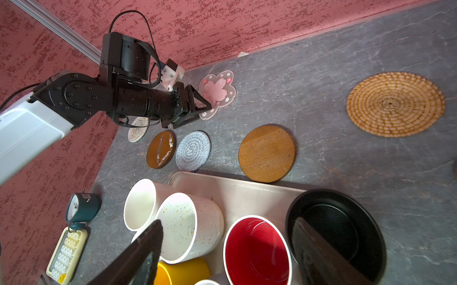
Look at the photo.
After mirroring the image left-to-right, on which side of the gripper, left or right, would the black cup at (346, 221) sit? left
After mirroring the image left-to-right, would the red-inside cup at (257, 249) sit to the left or right of the black cup at (346, 221)? right
